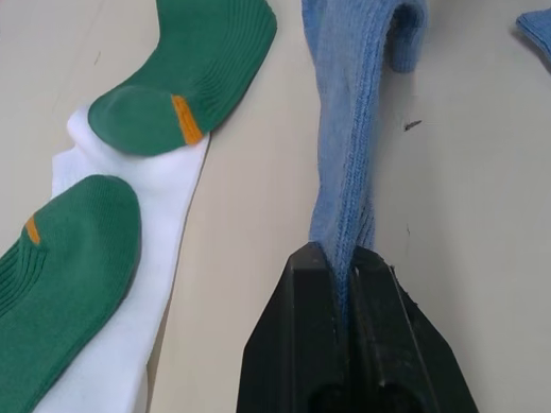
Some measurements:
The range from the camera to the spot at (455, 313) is 12.0 cm.
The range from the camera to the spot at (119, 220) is 18.6 cm.
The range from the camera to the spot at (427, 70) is 16.7 cm.
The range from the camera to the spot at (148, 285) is 16.9 cm.
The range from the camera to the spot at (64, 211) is 19.4 cm.
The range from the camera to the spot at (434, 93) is 16.0 cm.
